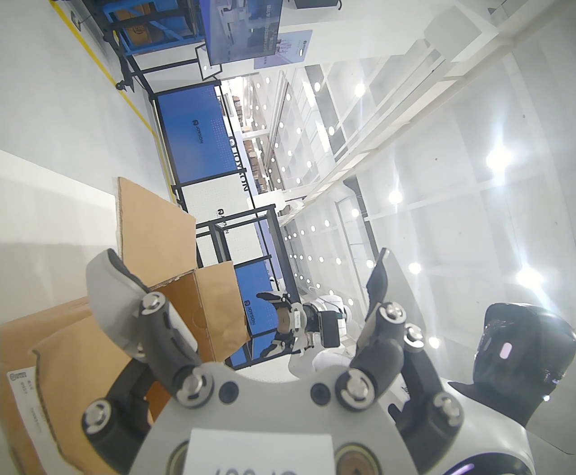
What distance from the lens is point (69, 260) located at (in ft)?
1.10

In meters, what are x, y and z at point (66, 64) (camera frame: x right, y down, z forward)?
(-1.490, -1.264, 1.353)

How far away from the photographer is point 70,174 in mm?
1245

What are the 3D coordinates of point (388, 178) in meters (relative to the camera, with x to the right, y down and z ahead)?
(2.615, -1.451, 4.902)

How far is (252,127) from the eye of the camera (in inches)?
219.52

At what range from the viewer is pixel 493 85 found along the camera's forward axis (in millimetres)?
2913

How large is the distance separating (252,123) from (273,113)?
0.61 m

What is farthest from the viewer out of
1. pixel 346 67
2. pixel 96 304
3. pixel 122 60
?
pixel 346 67

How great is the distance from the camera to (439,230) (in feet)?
13.69

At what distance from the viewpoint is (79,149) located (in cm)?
137.5

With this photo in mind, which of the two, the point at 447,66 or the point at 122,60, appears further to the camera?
the point at 447,66

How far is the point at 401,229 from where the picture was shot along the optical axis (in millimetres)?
4839

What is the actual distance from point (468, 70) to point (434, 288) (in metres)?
3.97

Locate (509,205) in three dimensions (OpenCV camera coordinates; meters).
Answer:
(3.741, -0.567, 3.179)

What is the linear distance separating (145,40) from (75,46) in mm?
1111

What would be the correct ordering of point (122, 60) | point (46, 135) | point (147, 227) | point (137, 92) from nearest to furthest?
point (147, 227)
point (46, 135)
point (122, 60)
point (137, 92)

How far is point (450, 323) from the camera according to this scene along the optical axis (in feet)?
13.96

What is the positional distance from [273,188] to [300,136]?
5.441ft

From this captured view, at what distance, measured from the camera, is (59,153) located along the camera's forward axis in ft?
3.88

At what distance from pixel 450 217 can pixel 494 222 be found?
0.68 m

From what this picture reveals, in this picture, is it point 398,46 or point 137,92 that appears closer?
point 137,92

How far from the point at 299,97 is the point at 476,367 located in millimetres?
6316

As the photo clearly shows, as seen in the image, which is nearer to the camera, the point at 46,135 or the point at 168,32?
the point at 46,135
